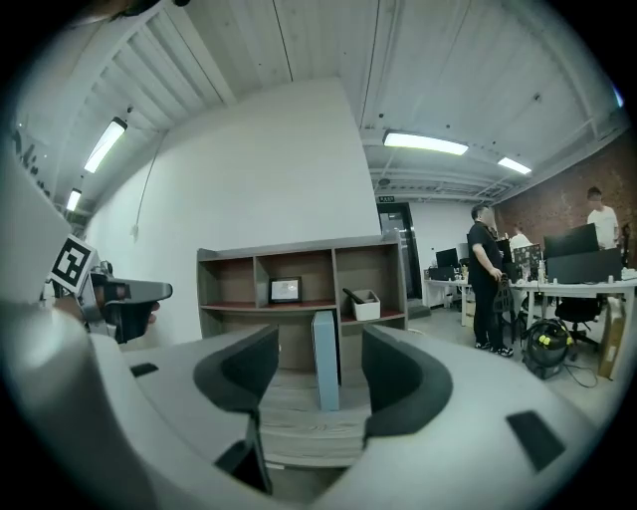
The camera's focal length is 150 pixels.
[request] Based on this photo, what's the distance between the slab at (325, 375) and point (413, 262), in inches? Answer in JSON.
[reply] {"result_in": 132.5}
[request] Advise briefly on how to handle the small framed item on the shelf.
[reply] Grip its frame gently and keep it upright.
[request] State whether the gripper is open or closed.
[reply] The gripper is open.
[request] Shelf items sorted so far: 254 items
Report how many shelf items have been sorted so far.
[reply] So far, 254 items have been sorted.
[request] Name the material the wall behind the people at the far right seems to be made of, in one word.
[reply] Brick
